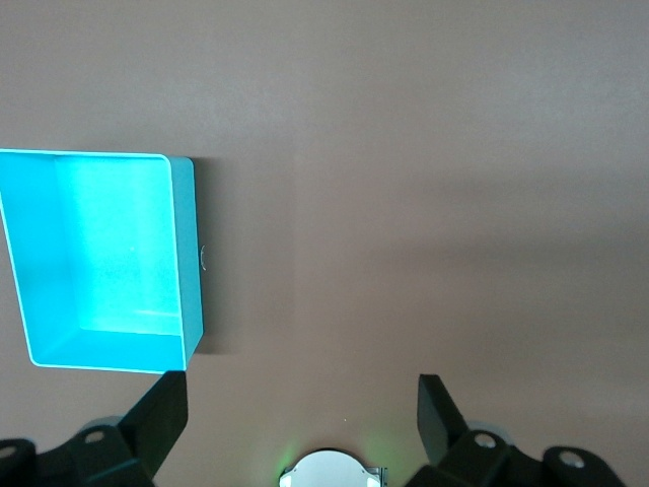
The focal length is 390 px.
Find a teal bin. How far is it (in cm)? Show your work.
Location: (99, 225)
Edges: (101, 153), (101, 368)
Size in pixels = 368 - 153 = 215 px
Actual size ~ 32.8 cm
Distance = focal length * actual size / size in pixels = 390 * 32.8 / 215 = 59.5 cm
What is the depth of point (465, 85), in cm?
55.1
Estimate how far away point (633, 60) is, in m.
0.533
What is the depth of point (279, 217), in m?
0.614
